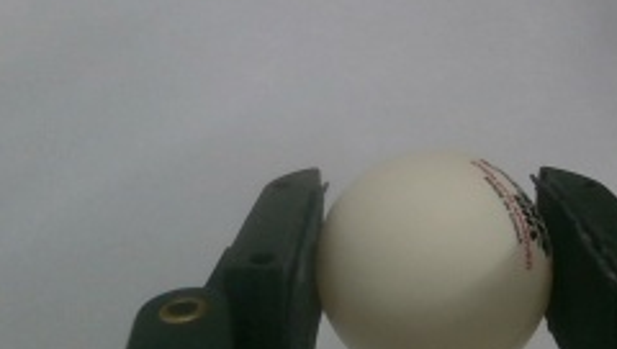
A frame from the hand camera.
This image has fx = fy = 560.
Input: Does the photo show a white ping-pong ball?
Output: Yep
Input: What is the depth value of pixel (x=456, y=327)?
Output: Roughly 7.0 cm
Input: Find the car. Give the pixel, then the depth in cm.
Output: No car in view, so I can't say.
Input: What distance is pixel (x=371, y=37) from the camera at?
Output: Roughly 25.6 cm
